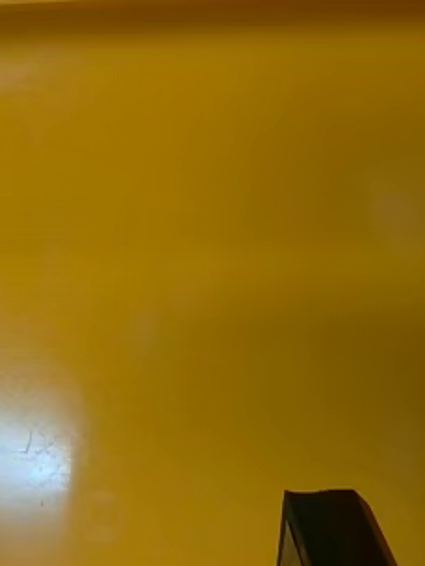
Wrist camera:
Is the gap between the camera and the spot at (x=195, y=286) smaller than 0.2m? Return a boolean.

false

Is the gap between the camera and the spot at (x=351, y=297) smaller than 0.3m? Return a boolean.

true

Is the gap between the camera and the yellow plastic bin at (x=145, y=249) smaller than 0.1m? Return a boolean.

false

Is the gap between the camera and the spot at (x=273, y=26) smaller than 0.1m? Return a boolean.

false

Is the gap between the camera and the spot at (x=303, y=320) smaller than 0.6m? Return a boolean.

true

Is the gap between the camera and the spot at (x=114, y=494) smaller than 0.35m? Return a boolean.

true

